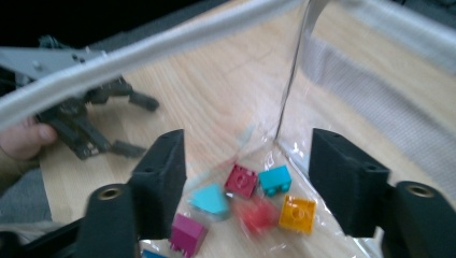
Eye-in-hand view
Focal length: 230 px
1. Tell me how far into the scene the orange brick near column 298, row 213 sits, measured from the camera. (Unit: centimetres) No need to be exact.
I'd estimate 24 cm.
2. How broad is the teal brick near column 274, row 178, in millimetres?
The teal brick near column 274, row 178: about 33 mm.
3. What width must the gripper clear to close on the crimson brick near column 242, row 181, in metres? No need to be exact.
Something like 0.03 m.
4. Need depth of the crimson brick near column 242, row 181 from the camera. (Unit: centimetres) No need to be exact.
It's about 27 cm away.
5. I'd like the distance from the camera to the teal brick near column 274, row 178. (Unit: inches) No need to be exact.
Estimated at 10 in.
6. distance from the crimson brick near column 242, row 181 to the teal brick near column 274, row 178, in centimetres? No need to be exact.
Roughly 4 cm.
